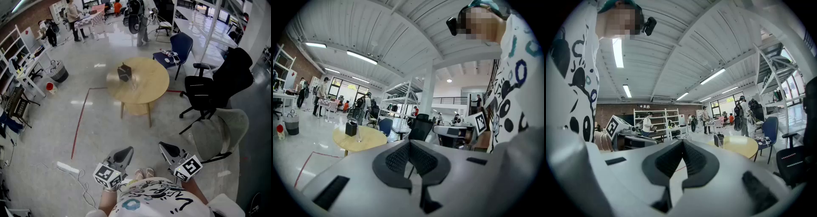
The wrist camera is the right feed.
the cup at pixel x=720, y=142 depth (from camera) - 0.53 metres
the spot at pixel x=651, y=137 depth (from camera) - 2.28 metres
the spot at pixel x=718, y=68 depth (from camera) - 2.34 metres
the spot at pixel x=731, y=88 depth (from camera) - 4.03 metres
the spot at pixel x=687, y=100 depth (from camera) - 5.47 metres
the spot at pixel x=654, y=60 depth (from camera) - 1.64 metres
the spot at pixel x=666, y=60 observed depth - 1.69 metres
depth reading for the spot at pixel x=658, y=58 - 1.64 metres
